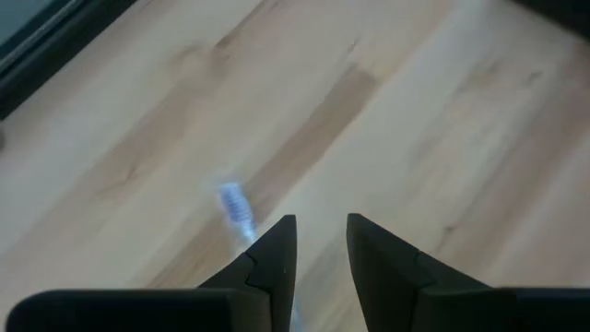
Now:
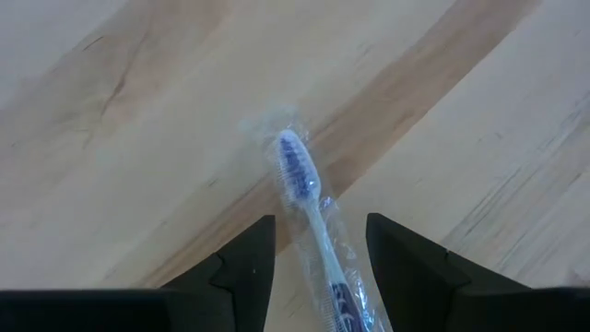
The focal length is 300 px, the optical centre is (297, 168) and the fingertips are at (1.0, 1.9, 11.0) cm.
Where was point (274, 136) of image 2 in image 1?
[224, 187]
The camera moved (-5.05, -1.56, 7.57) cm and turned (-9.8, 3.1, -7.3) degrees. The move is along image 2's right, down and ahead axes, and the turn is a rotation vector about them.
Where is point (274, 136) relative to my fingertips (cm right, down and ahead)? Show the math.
Same point in image 1: (224, 187)
Lens distortion: small
Without the rotation = (224, 187) rotated by (9.8, -3.1, 7.3) degrees = (207, 125)
Parallax in x = 207 − 274 = -67 px
Pixels from centre = 207 − 297 = -90 px
Depth = (focal length × move right − pixels from centre × move ahead) ÷ parallax = (300 × (-5.05) − (-90) × 7.57) ÷ (-67) = (-1515 − (-681.3)) ÷ (-67) = -833.7 ÷ (-67) = 12.4 cm
Right of the camera = (x − centre x) × depth ÷ focal length = (274 − 297) × 12.4 ÷ 300 = -1.0 cm
Down from the camera = (y − centre y) × depth ÷ focal length = (136 − 168) × 12.4 ÷ 300 = -1.3 cm
Offset = (right, down, depth) − fingertips = (-1.0, -1.3, 12.4) − (1.0, 1.9, 11.0) = (-2.0, -3.2, 1.4) cm
Would closing now pinch that exact spot? no
